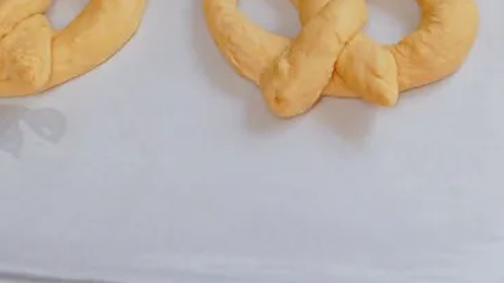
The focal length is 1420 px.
Question: camera to the surface at (454, 22) distance pls
A) 0.588 metres
B) 1.261 metres
C) 0.274 metres
D) 2.705 metres
Answer: A)

Question: Please tell me the depth of the pretzel knot at (338, 20) as seen from the camera.
A) 1.148 metres
B) 2.276 metres
C) 4.512 metres
D) 0.579 metres
Answer: D)

Question: Distance between the pretzel knot at (338, 20) and the surface at (337, 182) please
A) 0.093 metres
B) 0.065 metres
Answer: B)

Question: From the surface at (105, 195), how far is the surface at (307, 130)?
A) 0.085 metres
B) 0.168 metres
Answer: A)

Question: Need depth of the surface at (105, 195) from the camera.
A) 0.567 metres
B) 0.340 metres
Answer: A)

Question: What's the depth of the surface at (337, 182) in this frame?
A) 0.883 metres
B) 0.571 metres
Answer: B)

Question: Estimate how far from the lens the surface at (307, 130) is.
A) 0.583 metres
B) 4.291 metres
C) 1.134 metres
D) 2.206 metres
Answer: A)

